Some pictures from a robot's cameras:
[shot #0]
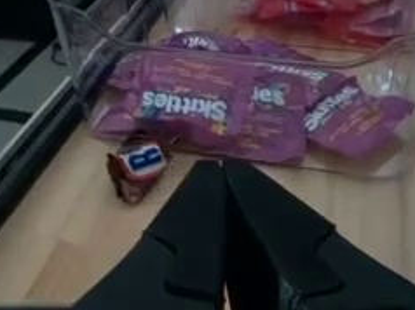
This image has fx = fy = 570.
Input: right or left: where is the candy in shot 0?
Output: Right.
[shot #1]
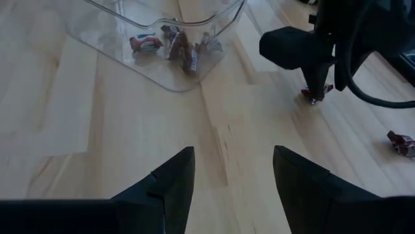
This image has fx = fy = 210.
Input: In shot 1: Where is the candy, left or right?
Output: Left.
